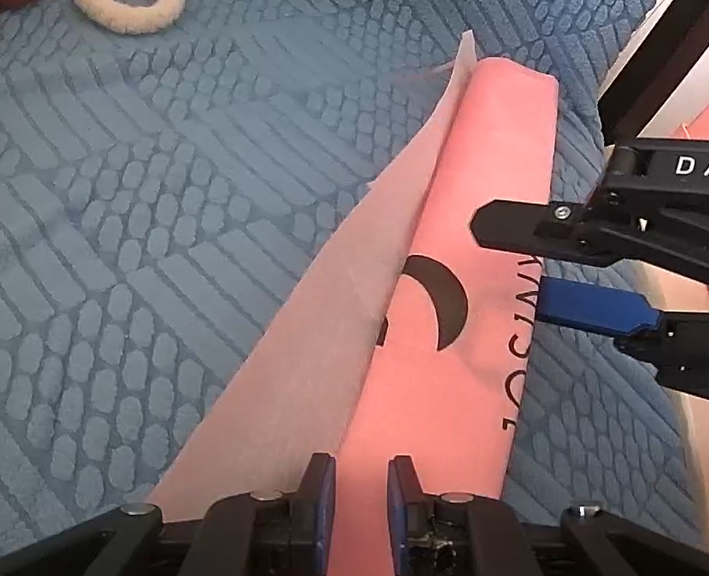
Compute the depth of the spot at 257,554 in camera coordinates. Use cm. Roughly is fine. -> Roughly 9 cm.
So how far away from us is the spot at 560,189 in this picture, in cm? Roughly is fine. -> Roughly 32 cm.
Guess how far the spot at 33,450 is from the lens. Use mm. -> Roughly 164 mm.
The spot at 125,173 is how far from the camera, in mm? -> Roughly 229 mm.
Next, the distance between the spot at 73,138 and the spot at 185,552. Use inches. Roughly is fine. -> Roughly 8 in.
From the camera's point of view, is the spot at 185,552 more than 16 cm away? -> No.
